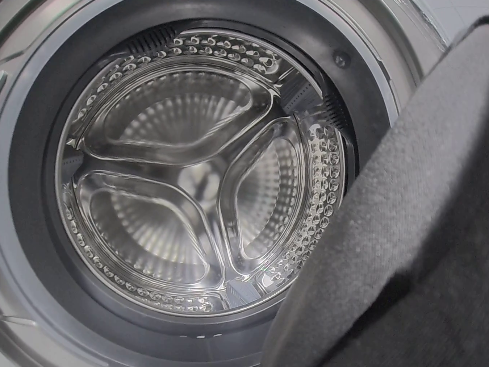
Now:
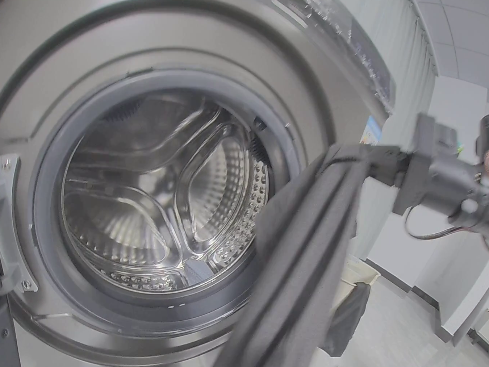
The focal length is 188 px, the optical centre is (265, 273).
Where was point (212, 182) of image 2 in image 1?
[264, 187]
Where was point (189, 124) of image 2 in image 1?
[238, 117]
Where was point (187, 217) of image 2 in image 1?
[233, 230]
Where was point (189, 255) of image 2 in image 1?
[233, 275]
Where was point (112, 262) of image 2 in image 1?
[142, 276]
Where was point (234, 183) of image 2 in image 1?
[290, 191]
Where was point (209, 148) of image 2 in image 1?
[262, 145]
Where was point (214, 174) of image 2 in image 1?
[265, 178]
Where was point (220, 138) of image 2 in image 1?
[272, 136]
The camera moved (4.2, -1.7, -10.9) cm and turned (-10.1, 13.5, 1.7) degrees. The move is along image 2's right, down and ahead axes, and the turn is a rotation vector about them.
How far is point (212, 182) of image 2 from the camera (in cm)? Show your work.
Match in image 1: (264, 187)
Lens distortion: too large to triangulate
Depth ≈ 46.4 cm
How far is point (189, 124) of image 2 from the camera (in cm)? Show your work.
Match in image 1: (238, 117)
Lens distortion: too large to triangulate
Depth ≈ 33.8 cm
